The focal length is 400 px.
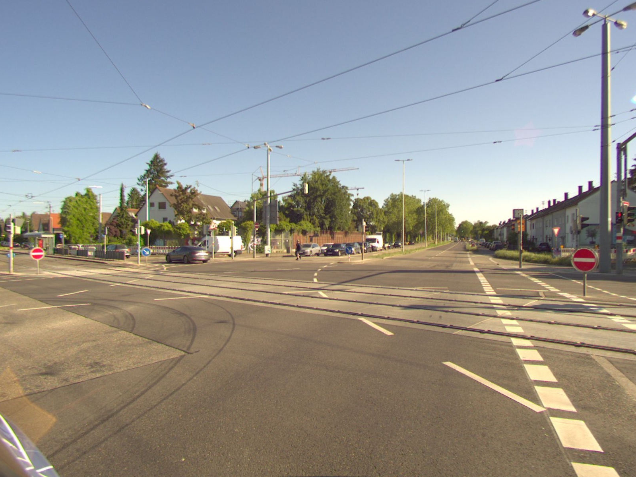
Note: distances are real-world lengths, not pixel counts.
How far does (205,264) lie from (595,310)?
91.2ft

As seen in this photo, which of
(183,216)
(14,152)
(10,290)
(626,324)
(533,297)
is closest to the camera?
(626,324)

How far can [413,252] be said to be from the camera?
191 ft

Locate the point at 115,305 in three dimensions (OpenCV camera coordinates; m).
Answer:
(-5.20, 1.67, 10.34)

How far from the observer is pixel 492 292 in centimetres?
1132

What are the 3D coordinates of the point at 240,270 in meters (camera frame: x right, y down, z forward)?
(-4.78, 1.91, 24.70)

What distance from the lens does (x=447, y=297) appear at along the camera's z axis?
1062cm

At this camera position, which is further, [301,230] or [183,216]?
[301,230]

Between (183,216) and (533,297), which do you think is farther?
(183,216)

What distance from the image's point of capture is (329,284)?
48.0ft

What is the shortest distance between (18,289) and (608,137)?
88.8 feet

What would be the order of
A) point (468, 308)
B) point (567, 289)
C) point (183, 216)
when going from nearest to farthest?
point (468, 308) → point (567, 289) → point (183, 216)

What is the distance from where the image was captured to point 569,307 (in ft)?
27.9

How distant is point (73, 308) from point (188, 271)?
15024 mm

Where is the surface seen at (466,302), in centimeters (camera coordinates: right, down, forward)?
(352, 147, 930)

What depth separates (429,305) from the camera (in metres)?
9.19

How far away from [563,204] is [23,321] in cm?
7301

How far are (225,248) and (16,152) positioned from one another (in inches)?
1140

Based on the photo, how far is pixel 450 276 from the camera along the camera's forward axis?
17.2 m

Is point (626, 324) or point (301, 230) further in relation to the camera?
point (301, 230)

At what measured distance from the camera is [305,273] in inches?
818

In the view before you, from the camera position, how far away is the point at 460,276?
668 inches

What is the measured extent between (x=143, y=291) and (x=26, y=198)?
2500 cm
